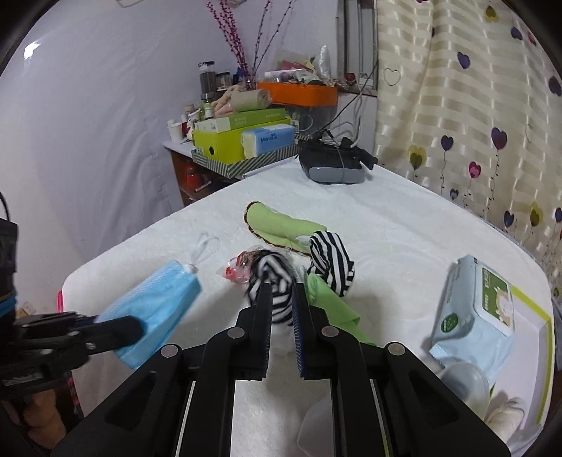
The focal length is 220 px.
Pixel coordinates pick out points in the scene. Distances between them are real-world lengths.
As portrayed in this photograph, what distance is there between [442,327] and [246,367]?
216 millimetres

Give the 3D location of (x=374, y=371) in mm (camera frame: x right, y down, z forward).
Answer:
(36, 51, 64)

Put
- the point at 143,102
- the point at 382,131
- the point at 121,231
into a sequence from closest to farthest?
the point at 382,131 → the point at 143,102 → the point at 121,231

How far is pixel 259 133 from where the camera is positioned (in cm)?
49.1

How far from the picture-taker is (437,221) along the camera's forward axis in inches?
13.15

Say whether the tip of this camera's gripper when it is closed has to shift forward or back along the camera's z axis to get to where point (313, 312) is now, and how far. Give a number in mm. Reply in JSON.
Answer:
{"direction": "back", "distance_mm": 36}

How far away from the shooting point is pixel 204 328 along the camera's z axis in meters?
0.205

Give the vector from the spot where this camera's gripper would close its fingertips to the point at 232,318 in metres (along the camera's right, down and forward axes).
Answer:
(-0.051, 0.051, 0.085)

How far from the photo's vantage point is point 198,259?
0.281 metres

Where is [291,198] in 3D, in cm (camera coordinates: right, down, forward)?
(2.1, -6.8, 39.5)

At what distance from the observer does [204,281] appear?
0.253 metres

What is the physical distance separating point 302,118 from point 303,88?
0.422 feet

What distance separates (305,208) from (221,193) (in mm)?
172

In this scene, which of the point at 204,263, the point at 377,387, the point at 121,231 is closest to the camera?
the point at 377,387

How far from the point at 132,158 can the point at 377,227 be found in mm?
1073

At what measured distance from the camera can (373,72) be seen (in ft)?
1.845

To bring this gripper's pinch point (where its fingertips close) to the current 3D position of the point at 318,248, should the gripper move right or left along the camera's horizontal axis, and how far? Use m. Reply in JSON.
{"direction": "right", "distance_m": 0.039}

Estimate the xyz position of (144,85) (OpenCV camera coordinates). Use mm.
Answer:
(-628, -696, 674)

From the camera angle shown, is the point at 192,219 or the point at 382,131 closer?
the point at 192,219

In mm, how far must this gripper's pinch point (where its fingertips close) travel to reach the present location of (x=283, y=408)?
112

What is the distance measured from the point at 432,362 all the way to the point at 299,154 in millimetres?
458

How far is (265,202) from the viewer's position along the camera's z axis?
38.7cm

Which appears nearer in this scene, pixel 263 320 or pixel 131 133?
pixel 263 320

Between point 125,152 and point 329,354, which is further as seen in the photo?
point 125,152

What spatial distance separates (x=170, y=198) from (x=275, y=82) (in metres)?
0.816

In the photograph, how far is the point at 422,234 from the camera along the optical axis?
30.9 cm

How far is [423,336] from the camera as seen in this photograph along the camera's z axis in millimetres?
181
